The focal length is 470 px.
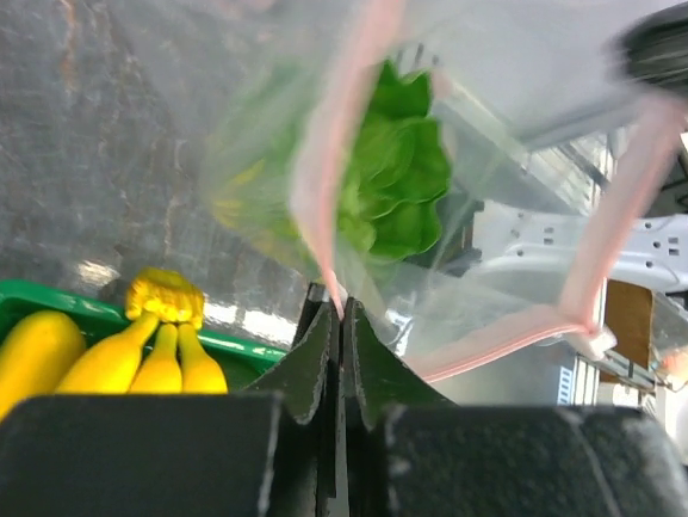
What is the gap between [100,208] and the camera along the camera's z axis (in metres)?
0.38

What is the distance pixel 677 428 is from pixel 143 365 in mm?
960

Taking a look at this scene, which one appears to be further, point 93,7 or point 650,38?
point 93,7

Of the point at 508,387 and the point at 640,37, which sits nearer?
the point at 640,37

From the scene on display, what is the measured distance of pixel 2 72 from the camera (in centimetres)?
35.0

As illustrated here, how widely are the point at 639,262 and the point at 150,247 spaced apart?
42.0cm

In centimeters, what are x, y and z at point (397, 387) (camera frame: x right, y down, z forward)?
(0.9, 2.2, 8.1)

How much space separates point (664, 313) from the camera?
47.37 inches

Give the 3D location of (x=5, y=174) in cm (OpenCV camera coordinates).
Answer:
(-25.2, -6.2, 34.5)

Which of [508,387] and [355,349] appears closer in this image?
[355,349]

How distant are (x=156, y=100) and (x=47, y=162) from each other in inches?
4.23

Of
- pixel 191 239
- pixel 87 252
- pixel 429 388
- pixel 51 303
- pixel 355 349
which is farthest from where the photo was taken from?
pixel 191 239

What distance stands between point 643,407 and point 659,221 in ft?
2.16

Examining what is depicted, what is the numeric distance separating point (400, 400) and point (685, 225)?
1.403ft

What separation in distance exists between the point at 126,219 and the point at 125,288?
0.191ft

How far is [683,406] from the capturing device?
0.86 metres

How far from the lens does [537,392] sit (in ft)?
2.33

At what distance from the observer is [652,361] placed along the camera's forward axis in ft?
3.91

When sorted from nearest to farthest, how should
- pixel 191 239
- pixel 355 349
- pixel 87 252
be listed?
1. pixel 355 349
2. pixel 87 252
3. pixel 191 239

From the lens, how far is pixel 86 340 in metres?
0.33

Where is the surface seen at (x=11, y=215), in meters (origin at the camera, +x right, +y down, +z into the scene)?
(-0.247, -0.032, 0.345)

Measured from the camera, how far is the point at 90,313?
31.4cm

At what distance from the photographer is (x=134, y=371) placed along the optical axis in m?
0.29
